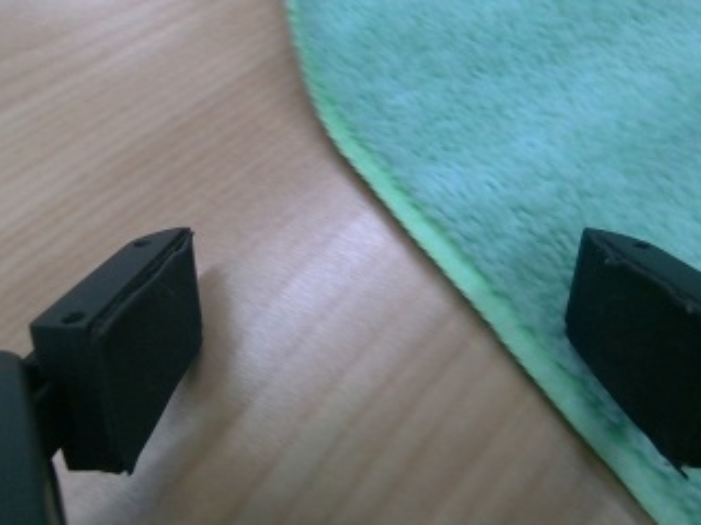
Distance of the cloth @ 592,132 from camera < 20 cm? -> yep
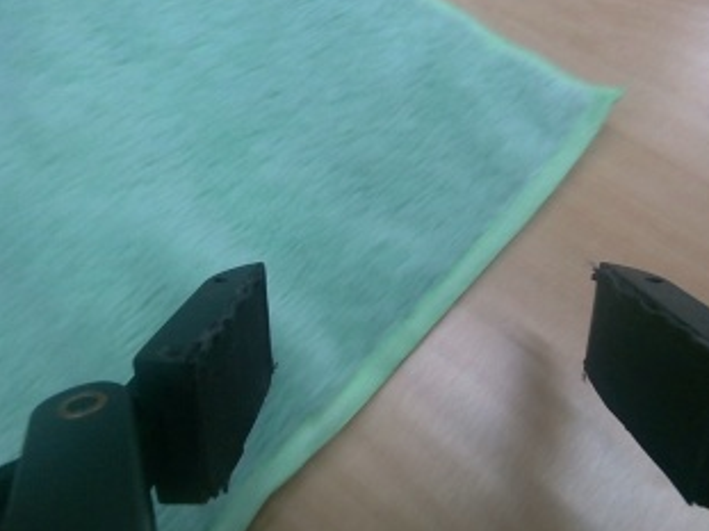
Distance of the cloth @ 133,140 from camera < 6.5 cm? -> nope
